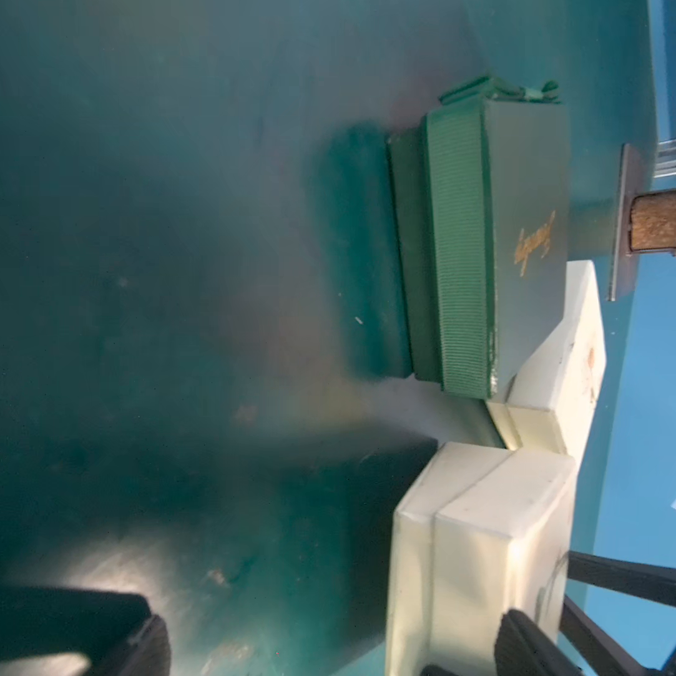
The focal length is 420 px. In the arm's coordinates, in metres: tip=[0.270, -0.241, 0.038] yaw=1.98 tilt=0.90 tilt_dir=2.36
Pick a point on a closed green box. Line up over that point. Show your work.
Closed green box: at (459, 249)
Going straight down, the gripper lands at: (255, 563)
Gap right in the image ~ 0.062 m
Gap up in the image ~ 0.079 m
Image right, in the arm's axes = (cos(yaw), sin(yaw)) = (cos(1.98), sin(1.98)) = (-0.398, 0.917)
Image up, in the arm's axes = (-sin(yaw), cos(yaw)) = (-0.917, -0.398)
Move = gap right * image right + gap up * image up = 0.062 * (-0.398, 0.917) + 0.079 * (-0.917, -0.398) = (-0.097, 0.025) m
Goal = tip + move = (0.270, -0.241) + (-0.097, 0.025) = (0.173, -0.216) m
Distance to move = sqrt((-0.097)**2 + 0.025**2) = 0.100 m
Lined up before the move (within 0.02 m)? 0.100 >= 0.02, so no
